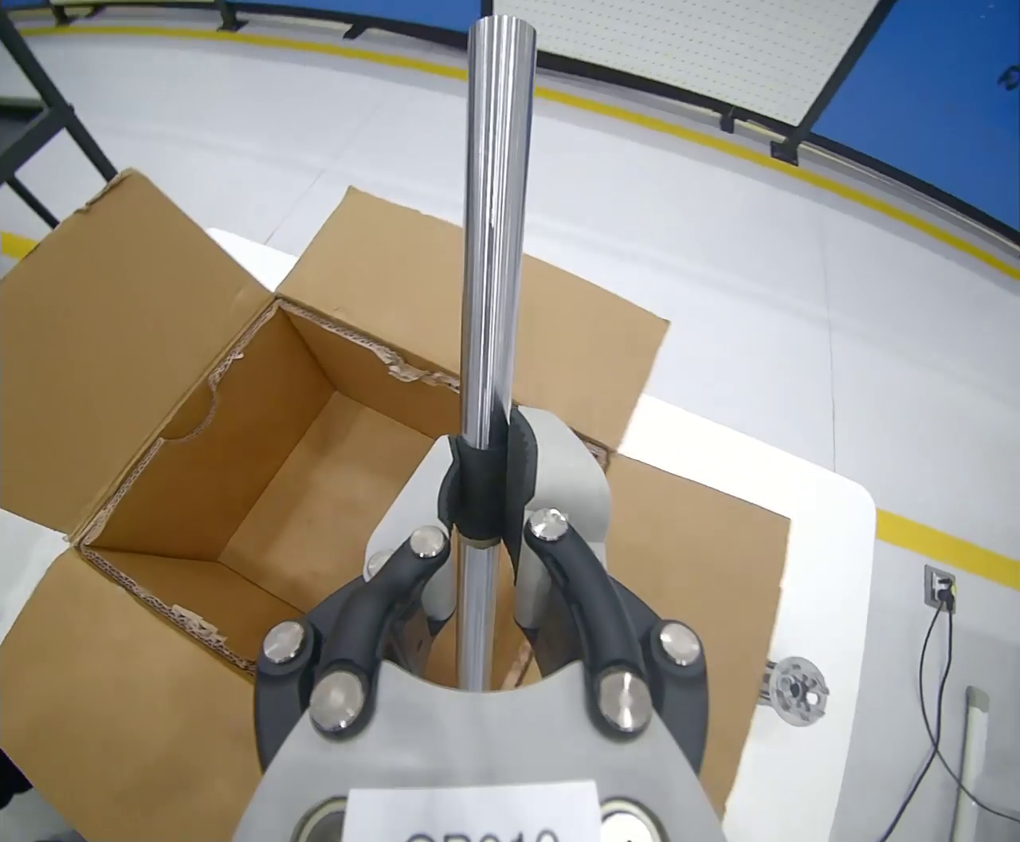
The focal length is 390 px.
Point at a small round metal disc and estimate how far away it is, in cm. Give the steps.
Pixel: (793, 690)
Opposite edges: (787, 722), (803, 657)
Span in the image = sqrt((803 - 787)^2 + (722 - 657)^2) = 67 px
True span: about 5.7 cm
Depth = focal length * true span / span in the image = 390 * 5.7 / 67 = 33.2 cm
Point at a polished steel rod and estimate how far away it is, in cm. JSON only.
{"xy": [495, 240], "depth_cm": 11.1}
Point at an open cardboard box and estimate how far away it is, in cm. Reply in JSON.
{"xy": [263, 446], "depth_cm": 38.4}
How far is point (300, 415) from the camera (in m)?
0.420
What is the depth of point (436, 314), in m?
0.318
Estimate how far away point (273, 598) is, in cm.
36.8
